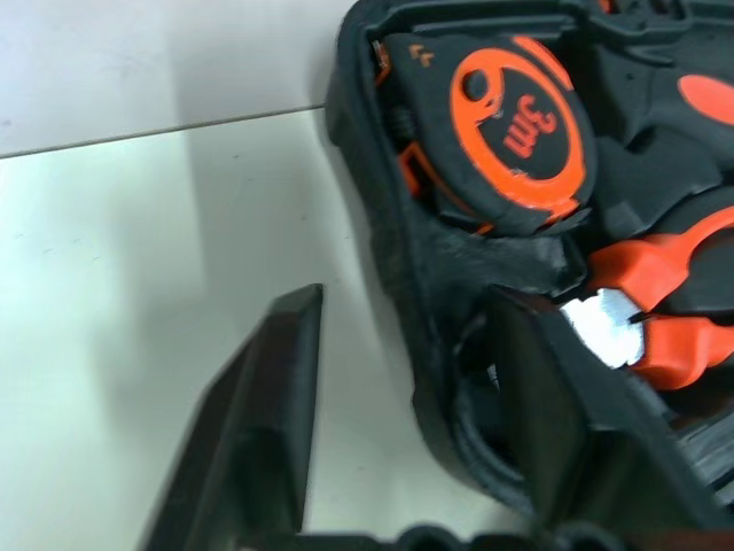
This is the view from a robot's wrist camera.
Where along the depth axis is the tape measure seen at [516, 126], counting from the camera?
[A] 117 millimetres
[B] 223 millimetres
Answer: A
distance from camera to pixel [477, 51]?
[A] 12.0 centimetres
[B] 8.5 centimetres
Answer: A
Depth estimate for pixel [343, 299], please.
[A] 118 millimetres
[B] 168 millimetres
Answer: A
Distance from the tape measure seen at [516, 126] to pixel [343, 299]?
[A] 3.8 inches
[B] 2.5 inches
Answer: B
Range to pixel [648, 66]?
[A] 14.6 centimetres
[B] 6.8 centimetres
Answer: A
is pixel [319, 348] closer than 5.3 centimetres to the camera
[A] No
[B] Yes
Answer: A
